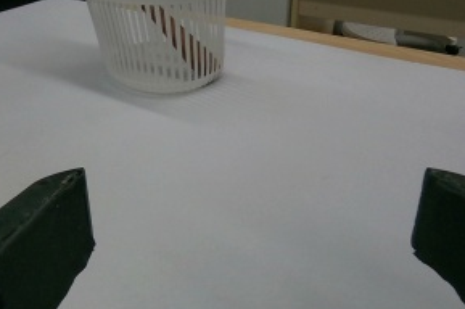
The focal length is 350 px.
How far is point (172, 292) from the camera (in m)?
0.174
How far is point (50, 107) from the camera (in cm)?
32.2
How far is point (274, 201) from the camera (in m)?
0.221
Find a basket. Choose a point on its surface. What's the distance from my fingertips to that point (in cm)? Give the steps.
Where the fingertips would meet: pixel (247, 185), depth ≈ 11.2 cm
Basket: pixel (156, 34), depth ≈ 29.1 cm
Ahead = object depth − fingertip depth = 29.1 − 11.2 = 17.9 cm
Right of the fingertips ≈ -6.1 cm
Down from the fingertips ≈ -11.3 cm
Total distance = √(ahead² + right² + down²) = √(17.9² + (-6.1)² + (-11.3)²) = 22.0 cm
